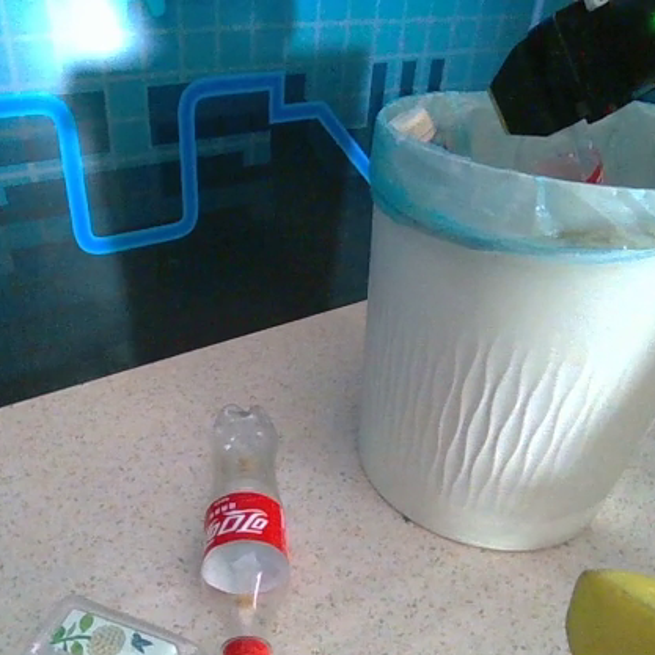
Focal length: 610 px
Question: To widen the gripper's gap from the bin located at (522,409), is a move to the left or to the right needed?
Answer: Left.

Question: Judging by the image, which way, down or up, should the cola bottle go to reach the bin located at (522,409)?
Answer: Up.

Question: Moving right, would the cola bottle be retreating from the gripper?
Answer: No.

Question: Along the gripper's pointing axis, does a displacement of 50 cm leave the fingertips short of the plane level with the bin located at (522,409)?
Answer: No.

